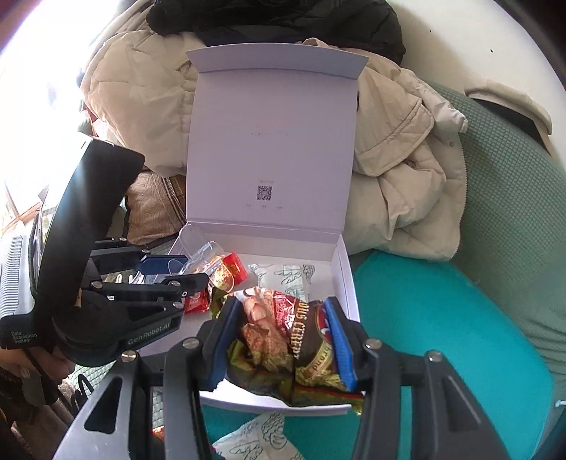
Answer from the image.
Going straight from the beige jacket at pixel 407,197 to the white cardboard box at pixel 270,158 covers 207 millimetres.
